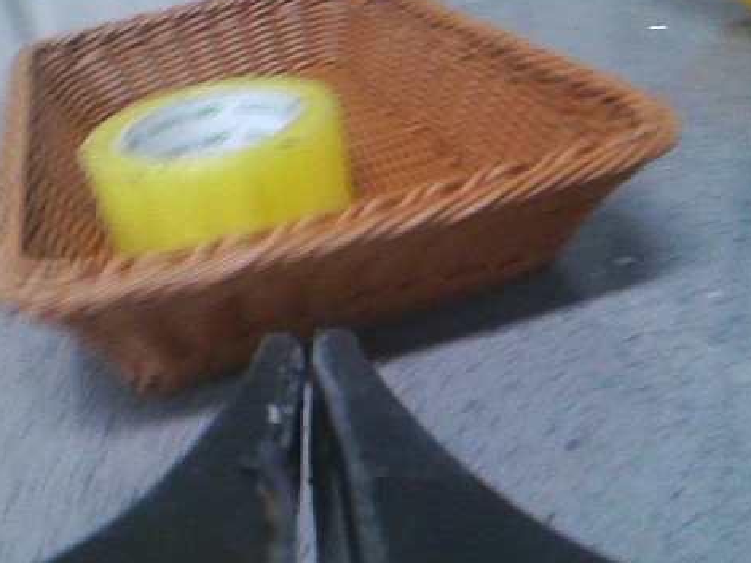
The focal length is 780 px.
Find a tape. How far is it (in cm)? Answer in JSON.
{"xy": [238, 155], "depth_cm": 30.5}
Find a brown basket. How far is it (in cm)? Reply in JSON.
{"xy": [488, 142], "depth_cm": 36.4}
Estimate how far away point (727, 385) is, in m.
0.246
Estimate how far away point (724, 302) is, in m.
0.281
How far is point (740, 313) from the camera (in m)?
0.275
